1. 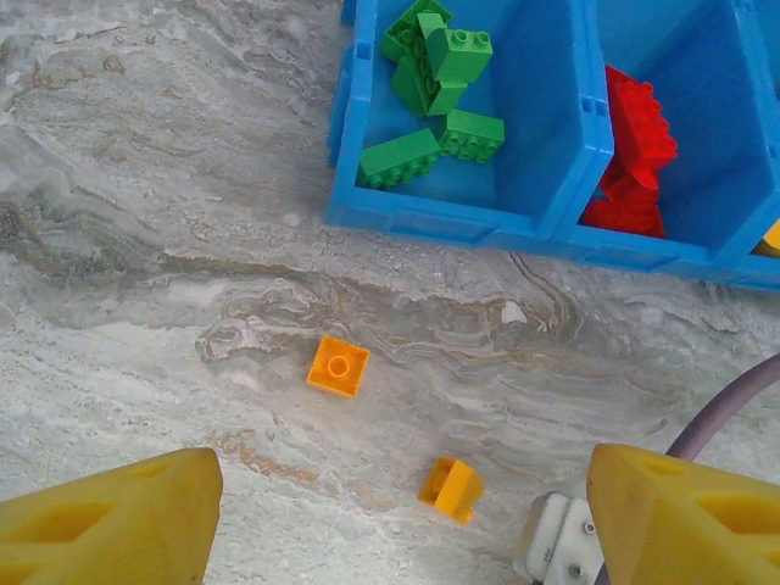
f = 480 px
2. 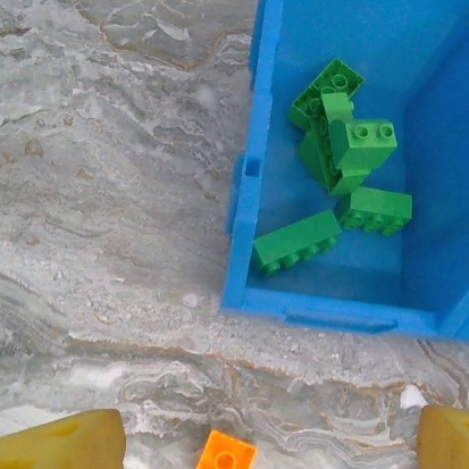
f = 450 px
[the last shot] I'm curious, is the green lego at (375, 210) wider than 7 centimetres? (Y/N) N
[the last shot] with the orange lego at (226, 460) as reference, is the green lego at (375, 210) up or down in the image Up
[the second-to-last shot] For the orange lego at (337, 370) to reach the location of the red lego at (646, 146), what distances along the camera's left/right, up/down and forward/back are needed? Right: 21.5 centimetres, up: 15.3 centimetres and forward: 3.4 centimetres
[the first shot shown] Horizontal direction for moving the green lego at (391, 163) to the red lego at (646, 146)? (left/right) Right
